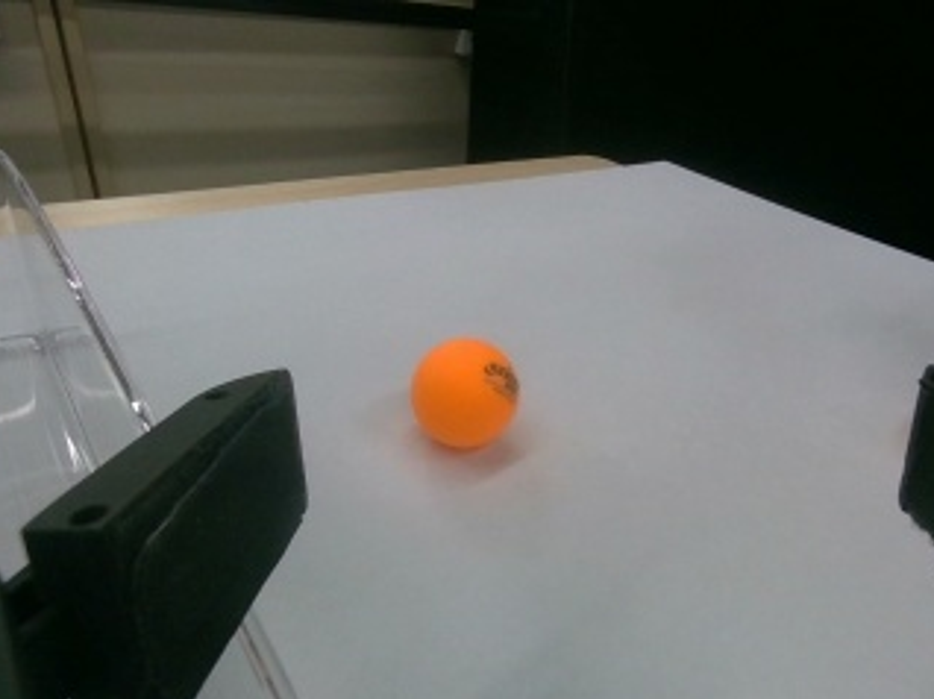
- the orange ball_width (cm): 4
